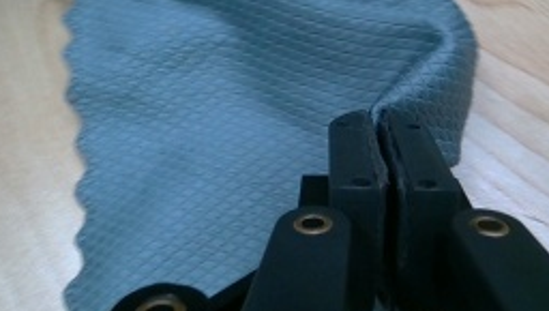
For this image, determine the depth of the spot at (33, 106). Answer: ~0.156 m
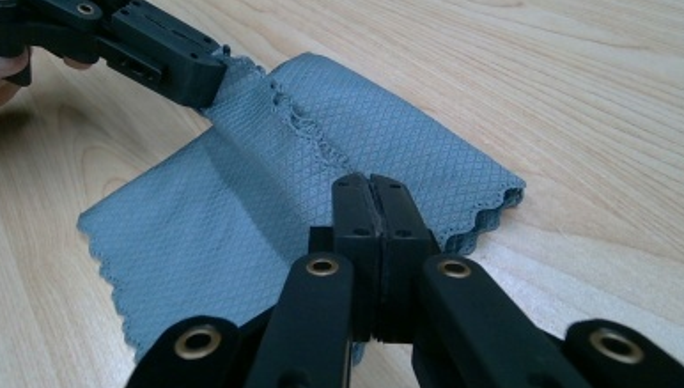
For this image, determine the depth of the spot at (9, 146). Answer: ~0.197 m
